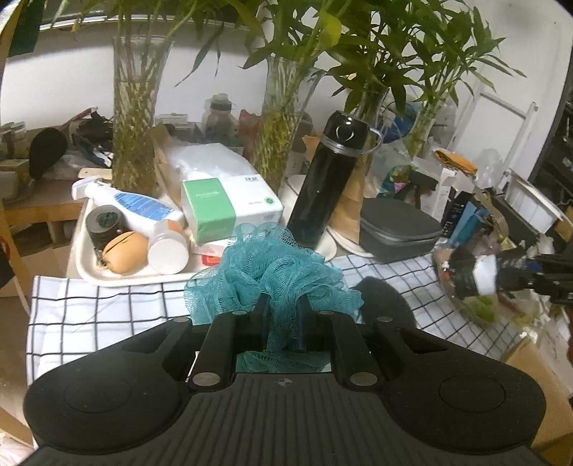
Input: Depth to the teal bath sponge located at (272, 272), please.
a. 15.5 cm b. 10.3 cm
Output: a
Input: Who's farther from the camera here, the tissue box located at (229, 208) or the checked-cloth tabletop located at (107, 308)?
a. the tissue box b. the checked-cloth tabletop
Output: a
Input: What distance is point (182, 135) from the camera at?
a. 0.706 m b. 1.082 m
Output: a
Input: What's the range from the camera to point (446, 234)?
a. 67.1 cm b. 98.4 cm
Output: a
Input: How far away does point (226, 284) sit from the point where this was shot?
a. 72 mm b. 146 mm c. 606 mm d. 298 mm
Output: b
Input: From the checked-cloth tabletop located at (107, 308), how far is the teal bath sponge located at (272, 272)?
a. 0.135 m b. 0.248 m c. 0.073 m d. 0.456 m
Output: b
